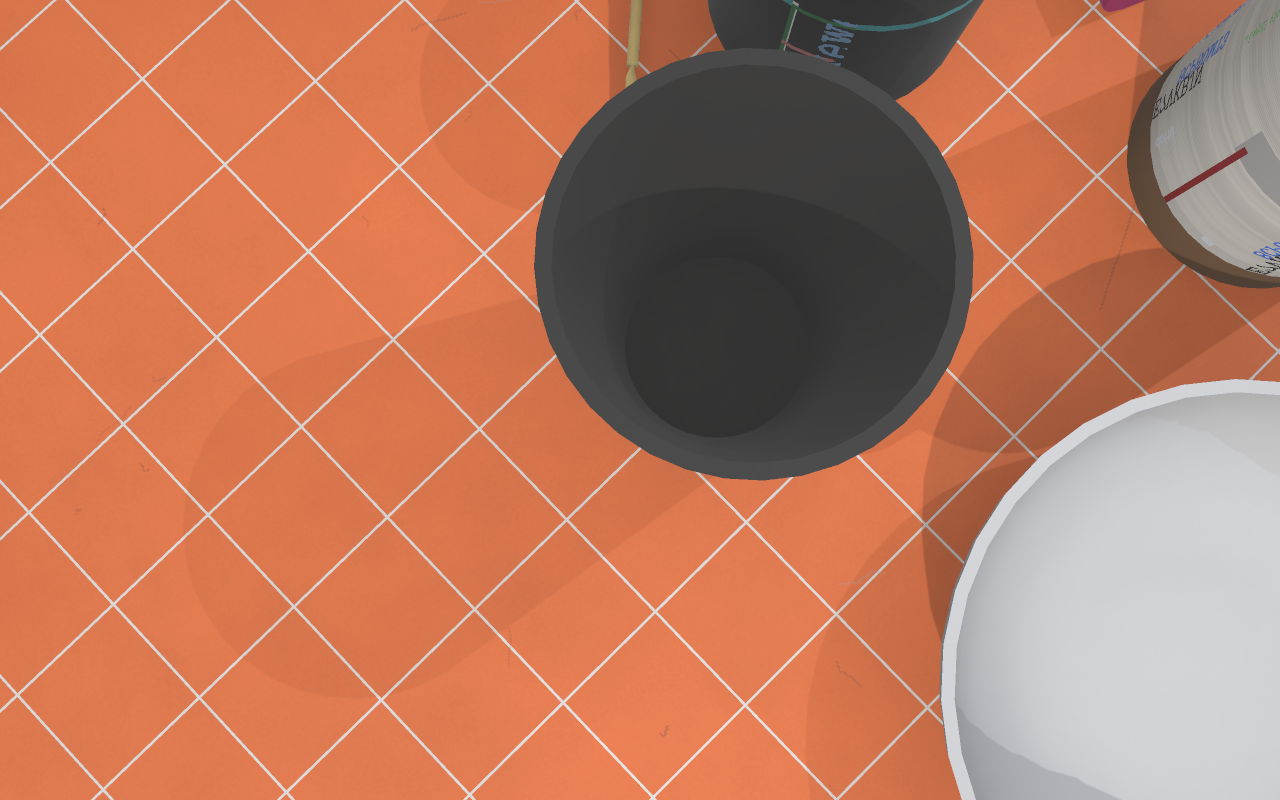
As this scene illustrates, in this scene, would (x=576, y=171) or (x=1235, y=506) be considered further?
(x=1235, y=506)

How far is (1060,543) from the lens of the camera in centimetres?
30.4

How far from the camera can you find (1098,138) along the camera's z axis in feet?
1.058

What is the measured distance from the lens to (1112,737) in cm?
30.3

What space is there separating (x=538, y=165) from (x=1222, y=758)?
22.8 cm

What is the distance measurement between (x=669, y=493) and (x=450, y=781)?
9.0 cm

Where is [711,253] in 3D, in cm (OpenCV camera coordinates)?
(1.8, -3.7, 31.3)

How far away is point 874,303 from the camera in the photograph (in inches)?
10.08

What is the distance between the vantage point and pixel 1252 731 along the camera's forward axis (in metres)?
0.304

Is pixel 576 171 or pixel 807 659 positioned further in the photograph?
pixel 807 659

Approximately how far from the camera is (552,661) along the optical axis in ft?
1.015

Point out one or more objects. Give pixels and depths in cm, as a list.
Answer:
- cup [753, 264]: 31.5 cm

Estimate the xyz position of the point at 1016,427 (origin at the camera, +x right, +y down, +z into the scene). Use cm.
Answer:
(9.7, 0.7, 31.5)

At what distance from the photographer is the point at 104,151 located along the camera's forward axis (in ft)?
1.057

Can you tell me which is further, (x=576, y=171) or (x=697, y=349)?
(x=697, y=349)

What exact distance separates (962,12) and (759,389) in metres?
0.101

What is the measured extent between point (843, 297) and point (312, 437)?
0.139 m

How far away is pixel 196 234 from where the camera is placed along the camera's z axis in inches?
12.60
